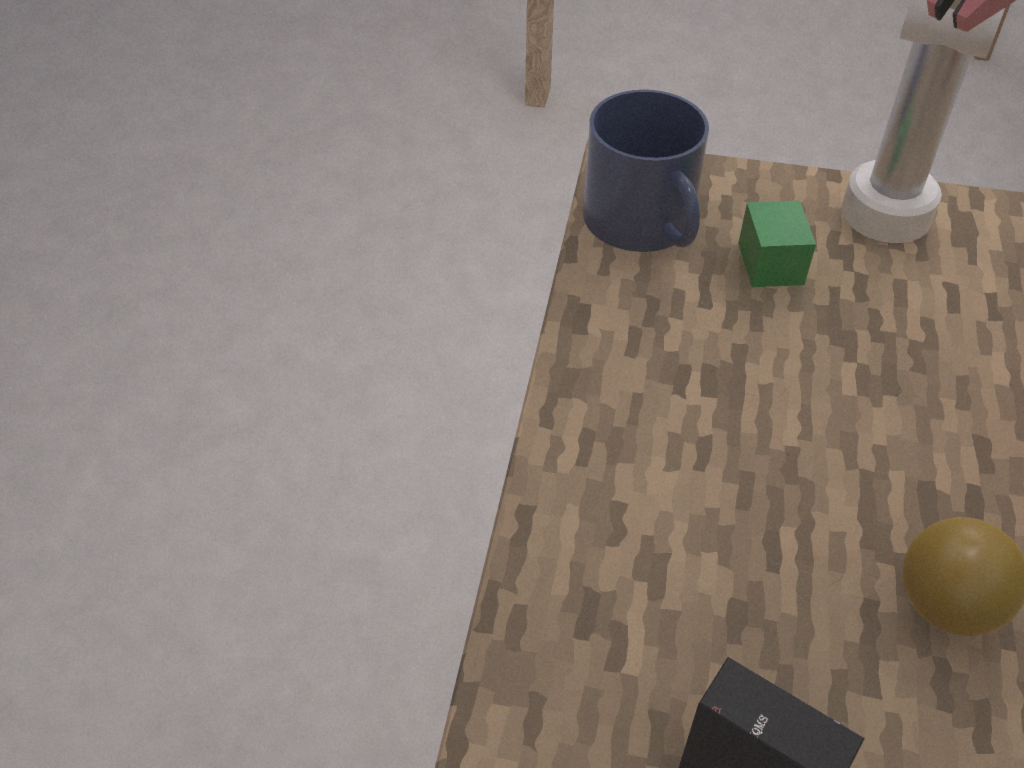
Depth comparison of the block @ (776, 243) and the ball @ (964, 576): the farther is the block.
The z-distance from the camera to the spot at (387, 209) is 204.2 cm.
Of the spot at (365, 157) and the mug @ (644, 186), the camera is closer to the mug @ (644, 186).
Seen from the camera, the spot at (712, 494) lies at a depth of 70.1 cm.
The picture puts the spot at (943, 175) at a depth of 212.3 cm.
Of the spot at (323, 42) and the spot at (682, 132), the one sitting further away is the spot at (323, 42).
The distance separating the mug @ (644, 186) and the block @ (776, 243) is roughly 10.5 cm.
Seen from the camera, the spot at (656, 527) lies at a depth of 68.4 cm.
